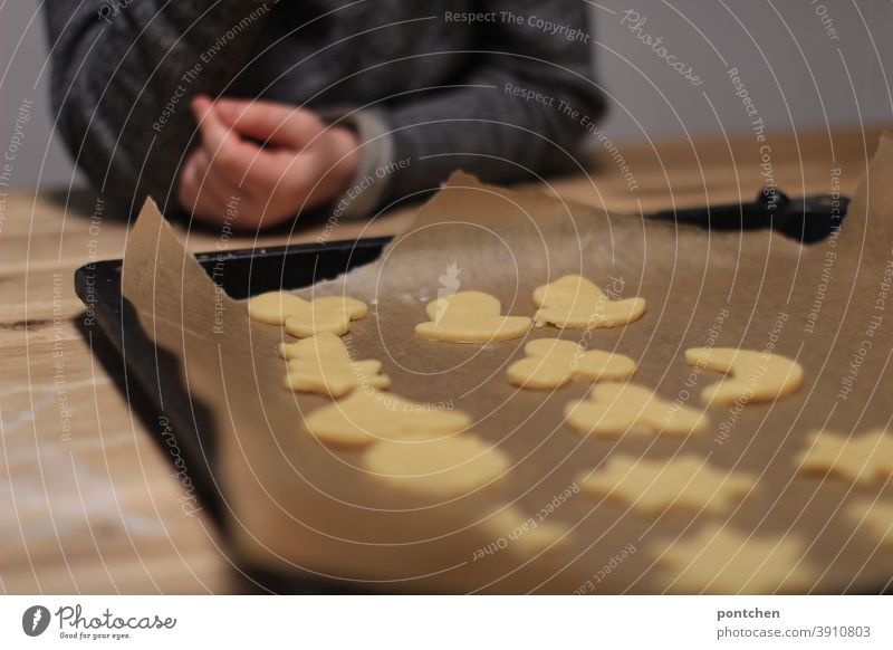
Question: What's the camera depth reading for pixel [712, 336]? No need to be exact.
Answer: about 67 cm

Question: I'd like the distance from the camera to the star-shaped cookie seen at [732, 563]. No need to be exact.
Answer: about 52 cm

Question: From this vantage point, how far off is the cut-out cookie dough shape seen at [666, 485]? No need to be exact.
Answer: about 54 cm

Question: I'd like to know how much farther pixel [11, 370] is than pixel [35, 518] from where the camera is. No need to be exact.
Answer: about 10 cm

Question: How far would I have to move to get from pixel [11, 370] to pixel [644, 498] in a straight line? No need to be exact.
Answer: about 29 cm

